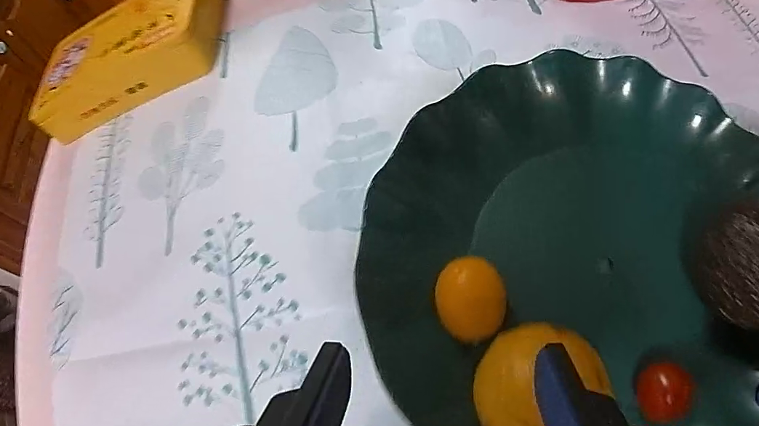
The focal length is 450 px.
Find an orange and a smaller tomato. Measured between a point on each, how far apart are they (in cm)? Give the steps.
Orange: at (469, 289), depth ≈ 18.6 cm
Smaller tomato: at (663, 384), depth ≈ 16.8 cm
Difference in the image plane ≈ 9.3 cm
Depth difference = 18.6 - 16.8 = 1.8 cm
Straight-line distance = √(difference in the image plane² + depth difference²) = √(9.3² + 1.8²) = 9.5 cm
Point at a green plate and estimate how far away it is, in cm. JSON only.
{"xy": [566, 168], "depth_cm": 22.9}
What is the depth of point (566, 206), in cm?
22.1
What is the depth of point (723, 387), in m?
0.179
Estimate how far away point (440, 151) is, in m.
0.225
